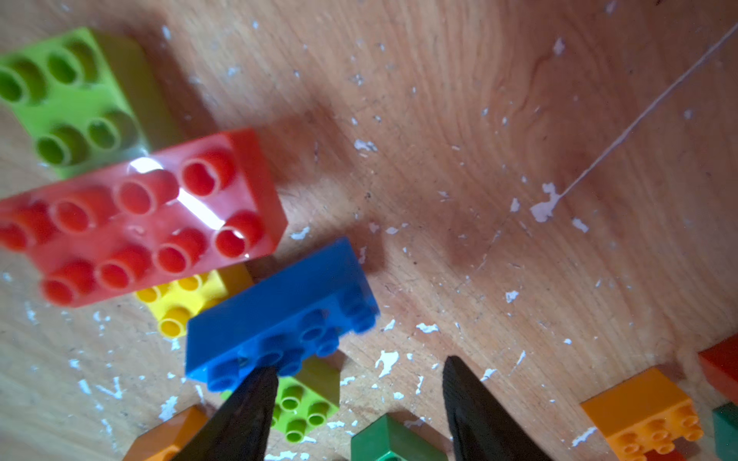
Operator: how far the lime brick at (80, 93) from the blue lego brick at (283, 322)
Give it in inches. Just the number.
Robot: 3.3
Operator: How much is the width of the blue lego brick at (283, 322)? Give it in inches. Just the number.
Robot: 1.4
